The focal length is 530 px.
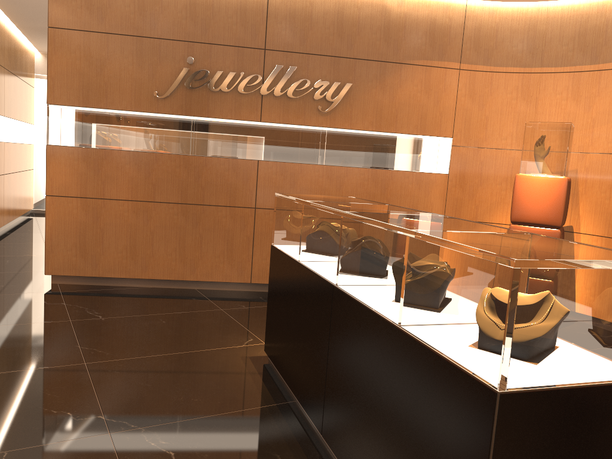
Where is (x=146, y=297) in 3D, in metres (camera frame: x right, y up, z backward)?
(-1.61, -0.68, -5.33)

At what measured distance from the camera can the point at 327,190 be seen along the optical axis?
5812mm

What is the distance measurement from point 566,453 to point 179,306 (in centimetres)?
405

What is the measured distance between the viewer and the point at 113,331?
14.0 ft

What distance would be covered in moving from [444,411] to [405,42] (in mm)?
4821

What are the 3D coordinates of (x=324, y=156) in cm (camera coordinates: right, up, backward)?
(20, 80, -576)

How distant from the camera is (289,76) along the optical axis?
5543 mm

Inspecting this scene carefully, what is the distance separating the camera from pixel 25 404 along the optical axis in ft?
9.70

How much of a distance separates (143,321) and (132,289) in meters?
1.12

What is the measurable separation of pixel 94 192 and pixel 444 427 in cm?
473

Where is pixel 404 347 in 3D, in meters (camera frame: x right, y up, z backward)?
(0.37, -0.44, -1.96)

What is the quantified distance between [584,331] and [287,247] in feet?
6.96

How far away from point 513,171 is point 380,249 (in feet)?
14.0

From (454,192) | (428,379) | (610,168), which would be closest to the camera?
(428,379)

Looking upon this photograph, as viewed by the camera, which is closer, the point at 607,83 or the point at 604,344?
the point at 604,344

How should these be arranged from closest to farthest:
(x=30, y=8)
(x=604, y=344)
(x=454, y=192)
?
(x=604, y=344) → (x=454, y=192) → (x=30, y=8)

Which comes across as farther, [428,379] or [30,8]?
[30,8]

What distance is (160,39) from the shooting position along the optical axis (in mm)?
5380

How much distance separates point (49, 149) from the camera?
5.38 metres

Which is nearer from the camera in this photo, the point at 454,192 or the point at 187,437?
the point at 187,437

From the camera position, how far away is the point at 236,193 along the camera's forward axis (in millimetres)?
5685

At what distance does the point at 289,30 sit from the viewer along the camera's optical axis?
218 inches

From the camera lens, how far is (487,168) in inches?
234
